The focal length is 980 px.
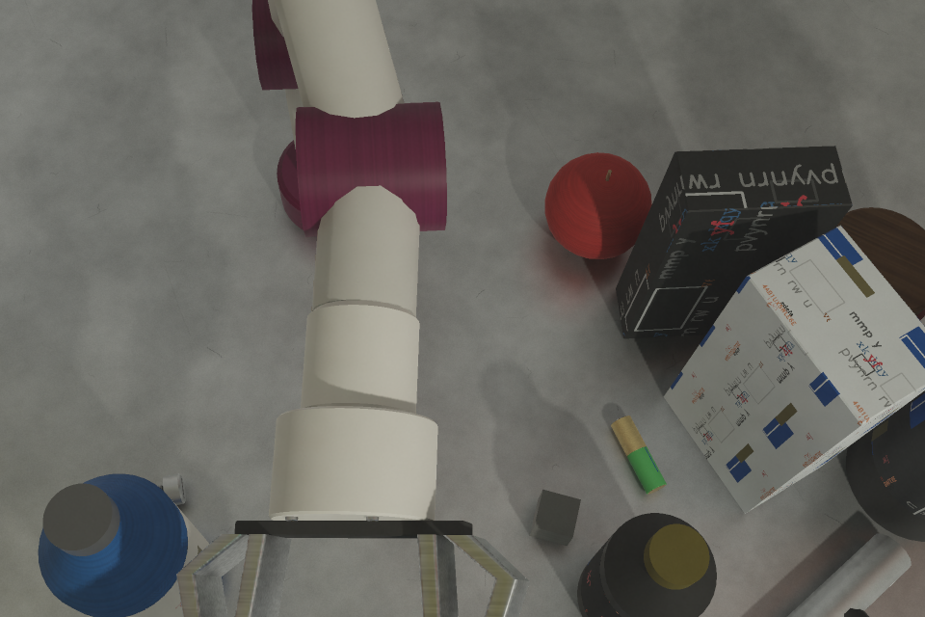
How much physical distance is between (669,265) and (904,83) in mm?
347

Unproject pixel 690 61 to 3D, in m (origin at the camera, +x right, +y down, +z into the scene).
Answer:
(0.182, -0.198, 0.784)

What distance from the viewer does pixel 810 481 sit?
64.0 centimetres

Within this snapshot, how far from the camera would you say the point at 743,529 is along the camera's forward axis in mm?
624

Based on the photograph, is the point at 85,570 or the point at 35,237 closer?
the point at 85,570

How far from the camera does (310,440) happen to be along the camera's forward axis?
0.381m

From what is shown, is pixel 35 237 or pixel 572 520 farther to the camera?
pixel 35 237

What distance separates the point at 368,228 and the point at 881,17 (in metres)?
0.592

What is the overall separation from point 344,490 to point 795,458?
28.1cm

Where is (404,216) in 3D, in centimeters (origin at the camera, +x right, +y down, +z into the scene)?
(-2.5, -4.0, 42.6)

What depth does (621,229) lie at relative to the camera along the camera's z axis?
65.2cm

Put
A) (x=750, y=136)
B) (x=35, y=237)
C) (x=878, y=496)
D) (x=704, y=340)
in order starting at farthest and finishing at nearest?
(x=750, y=136) → (x=35, y=237) → (x=878, y=496) → (x=704, y=340)

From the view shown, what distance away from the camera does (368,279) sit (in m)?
0.410

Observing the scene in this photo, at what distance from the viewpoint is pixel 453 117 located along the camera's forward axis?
29.48 inches

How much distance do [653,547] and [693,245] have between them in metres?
0.174

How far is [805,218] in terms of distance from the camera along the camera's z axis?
53.9 centimetres

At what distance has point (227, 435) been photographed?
0.633m
